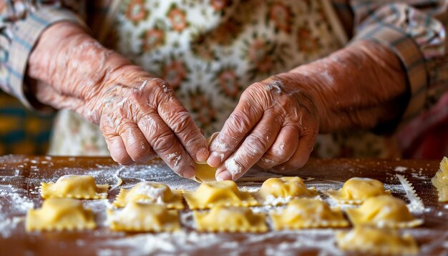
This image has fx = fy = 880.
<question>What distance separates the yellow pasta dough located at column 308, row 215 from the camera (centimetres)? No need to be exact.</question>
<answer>63</answer>
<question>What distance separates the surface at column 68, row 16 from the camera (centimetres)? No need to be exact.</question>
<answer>86</answer>
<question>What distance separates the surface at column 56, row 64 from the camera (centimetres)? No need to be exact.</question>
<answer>83</answer>
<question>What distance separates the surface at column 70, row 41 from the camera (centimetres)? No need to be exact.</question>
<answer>83</answer>
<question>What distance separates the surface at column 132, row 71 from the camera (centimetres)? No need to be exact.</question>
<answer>78</answer>
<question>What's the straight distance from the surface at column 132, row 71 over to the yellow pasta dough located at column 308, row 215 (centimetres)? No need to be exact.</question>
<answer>23</answer>
